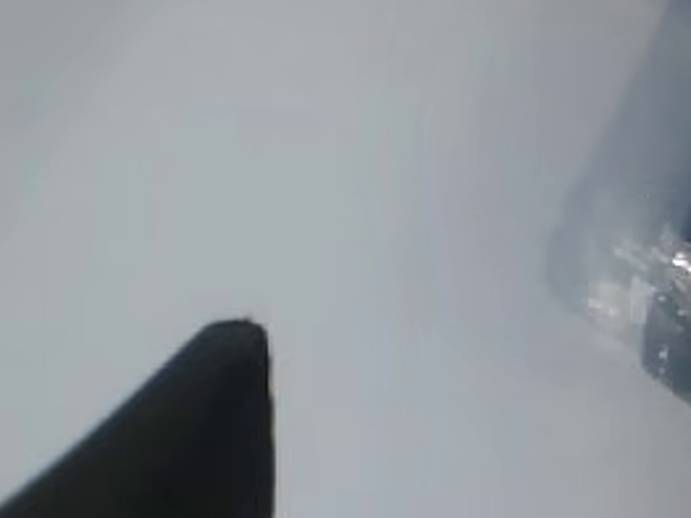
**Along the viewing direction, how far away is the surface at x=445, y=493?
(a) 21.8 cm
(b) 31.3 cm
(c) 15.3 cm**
b

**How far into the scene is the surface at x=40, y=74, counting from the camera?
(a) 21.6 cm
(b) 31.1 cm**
b

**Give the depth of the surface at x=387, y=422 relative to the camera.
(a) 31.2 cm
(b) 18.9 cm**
a

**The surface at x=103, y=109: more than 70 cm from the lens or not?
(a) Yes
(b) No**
b

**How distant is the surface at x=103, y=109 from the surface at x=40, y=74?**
1.6 cm

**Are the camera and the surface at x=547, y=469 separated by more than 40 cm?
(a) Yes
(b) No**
b

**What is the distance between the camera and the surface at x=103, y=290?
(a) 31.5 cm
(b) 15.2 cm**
a

